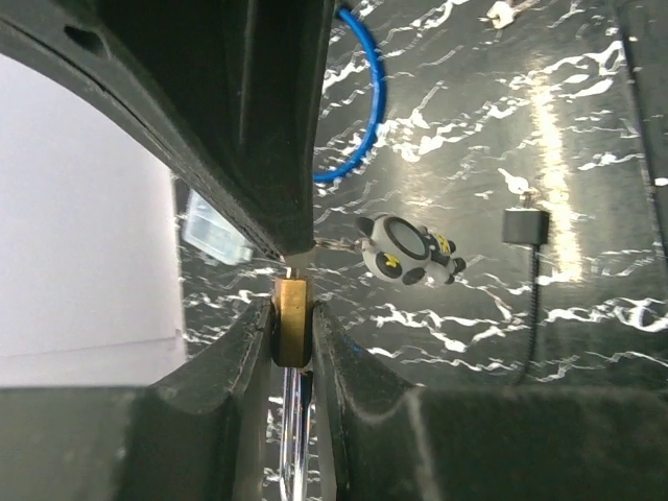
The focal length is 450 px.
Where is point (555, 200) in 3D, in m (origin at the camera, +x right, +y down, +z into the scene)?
(0.202, -0.045, 0.430)

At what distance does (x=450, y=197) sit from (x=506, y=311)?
5.12 inches

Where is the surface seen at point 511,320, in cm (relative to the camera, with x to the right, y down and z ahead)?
(17.2, 6.9, 45.2)

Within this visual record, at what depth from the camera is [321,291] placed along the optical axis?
602 millimetres

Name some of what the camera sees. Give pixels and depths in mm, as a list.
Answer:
- key [299, 254]: 134 mm

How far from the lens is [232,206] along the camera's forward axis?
0.12m

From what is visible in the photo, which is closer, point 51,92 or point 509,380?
point 509,380

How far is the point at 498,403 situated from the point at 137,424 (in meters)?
0.03

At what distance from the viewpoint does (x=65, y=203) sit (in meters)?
0.70

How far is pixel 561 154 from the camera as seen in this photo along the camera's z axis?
16.81 inches

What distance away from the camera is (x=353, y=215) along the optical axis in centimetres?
57.1

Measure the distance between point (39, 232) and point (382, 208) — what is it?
52.9cm

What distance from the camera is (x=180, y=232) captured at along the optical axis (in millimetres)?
826

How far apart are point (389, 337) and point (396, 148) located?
0.22 metres

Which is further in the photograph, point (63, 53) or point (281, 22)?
point (281, 22)

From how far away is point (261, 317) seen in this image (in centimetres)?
12.2

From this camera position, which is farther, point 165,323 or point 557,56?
point 165,323

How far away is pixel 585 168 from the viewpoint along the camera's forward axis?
1.361 ft
